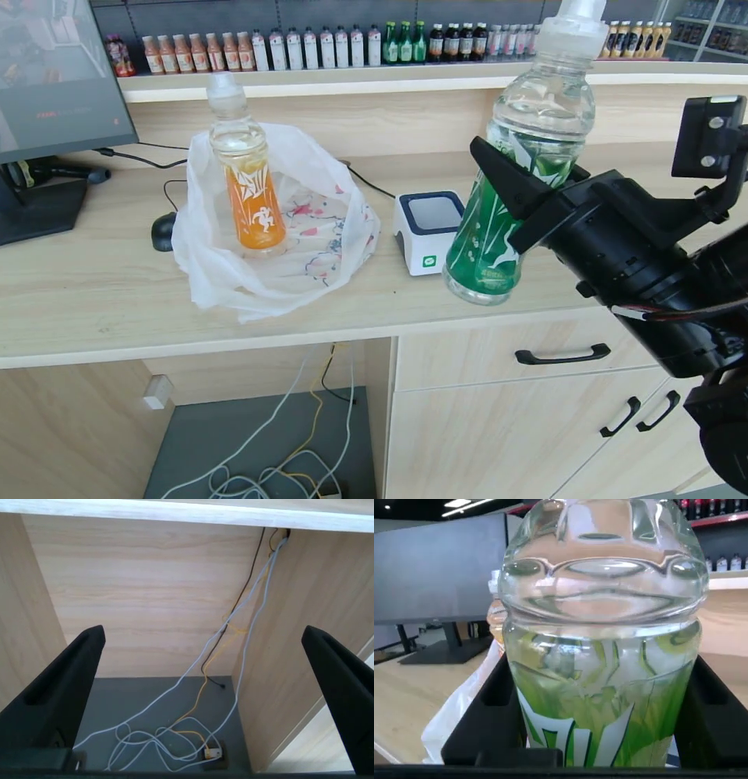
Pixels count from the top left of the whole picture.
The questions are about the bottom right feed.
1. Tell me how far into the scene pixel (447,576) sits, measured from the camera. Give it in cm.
Its depth is about 75.9 cm.
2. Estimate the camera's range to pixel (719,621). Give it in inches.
I'd say 20.3 in.
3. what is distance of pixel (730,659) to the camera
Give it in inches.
Roughly 20.0 in from the viewpoint.
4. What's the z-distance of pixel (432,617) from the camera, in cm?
I'd estimate 79.0 cm.
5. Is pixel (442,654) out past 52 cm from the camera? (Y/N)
Y
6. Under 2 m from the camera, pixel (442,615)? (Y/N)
Y
